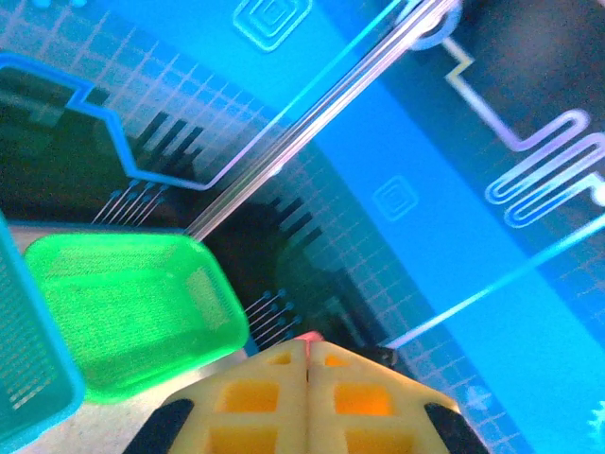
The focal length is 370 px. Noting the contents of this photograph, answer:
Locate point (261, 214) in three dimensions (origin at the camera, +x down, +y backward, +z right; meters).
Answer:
(-0.030, -0.918, -0.102)

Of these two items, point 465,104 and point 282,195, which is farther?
point 282,195

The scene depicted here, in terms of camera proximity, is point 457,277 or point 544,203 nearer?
point 544,203

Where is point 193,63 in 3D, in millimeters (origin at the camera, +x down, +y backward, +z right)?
(-253, -570, -170)

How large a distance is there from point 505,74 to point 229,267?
2.427 ft

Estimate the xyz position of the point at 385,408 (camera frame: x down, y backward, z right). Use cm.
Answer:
(3.4, -6.9, 1.6)

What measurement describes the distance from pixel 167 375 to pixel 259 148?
518 millimetres

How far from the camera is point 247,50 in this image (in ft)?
1.98

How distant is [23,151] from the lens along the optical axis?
53.6cm

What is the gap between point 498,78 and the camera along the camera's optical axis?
671 millimetres

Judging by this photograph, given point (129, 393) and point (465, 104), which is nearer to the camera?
point (129, 393)

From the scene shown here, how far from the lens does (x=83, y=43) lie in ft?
1.50

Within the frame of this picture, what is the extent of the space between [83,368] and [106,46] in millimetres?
463

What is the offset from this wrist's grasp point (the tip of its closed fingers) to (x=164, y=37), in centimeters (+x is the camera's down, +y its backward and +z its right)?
(-29.8, -41.5, -19.4)

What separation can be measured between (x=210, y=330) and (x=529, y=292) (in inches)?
24.29

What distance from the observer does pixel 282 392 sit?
6.9cm

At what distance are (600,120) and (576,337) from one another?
0.36 metres

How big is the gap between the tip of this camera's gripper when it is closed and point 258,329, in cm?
84.7

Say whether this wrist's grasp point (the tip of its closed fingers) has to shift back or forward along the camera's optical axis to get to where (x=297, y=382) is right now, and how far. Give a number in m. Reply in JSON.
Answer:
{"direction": "back", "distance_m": 0.023}

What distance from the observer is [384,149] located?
77.3 centimetres

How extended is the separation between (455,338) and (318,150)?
48.6cm

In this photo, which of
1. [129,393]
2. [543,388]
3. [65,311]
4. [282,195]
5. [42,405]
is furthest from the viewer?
[282,195]

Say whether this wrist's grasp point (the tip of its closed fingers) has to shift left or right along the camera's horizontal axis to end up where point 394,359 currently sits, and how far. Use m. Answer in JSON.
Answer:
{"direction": "right", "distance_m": 0.159}

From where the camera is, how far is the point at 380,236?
2.531 ft

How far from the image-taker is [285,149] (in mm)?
858

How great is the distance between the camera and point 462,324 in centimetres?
69.1

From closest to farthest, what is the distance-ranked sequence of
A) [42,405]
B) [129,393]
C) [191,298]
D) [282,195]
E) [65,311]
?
[42,405], [129,393], [65,311], [191,298], [282,195]
